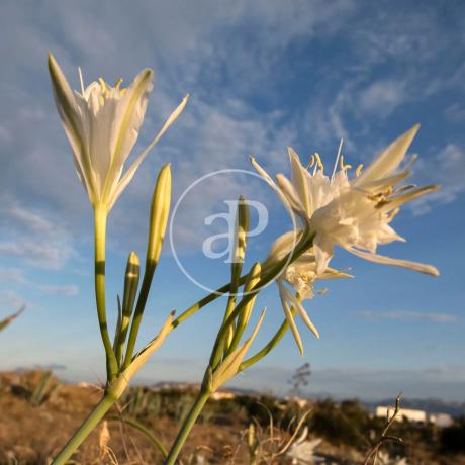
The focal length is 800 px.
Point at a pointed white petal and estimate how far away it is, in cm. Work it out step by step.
Location: (72, 125)
Edges: (51, 54), (93, 202)
Apparent span = sqrt((93 - 51)^2 + (202 - 54)^2) = 154 px
Physical span: about 7.4 cm
Depth = focal length * physical span / apparent span = 800 * 7.4 / 154 = 38.4 cm
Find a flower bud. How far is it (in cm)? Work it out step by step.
Location: (159, 215)
Edges: (152, 265), (167, 164)
Apparent span = sqrt((167 - 152)^2 + (265 - 164)^2) = 102 px
Physical span: about 4.9 cm
Depth = focal length * physical span / apparent span = 800 * 4.9 / 102 = 38.4 cm
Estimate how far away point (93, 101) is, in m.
0.39
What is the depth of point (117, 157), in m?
0.39
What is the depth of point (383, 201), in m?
0.38
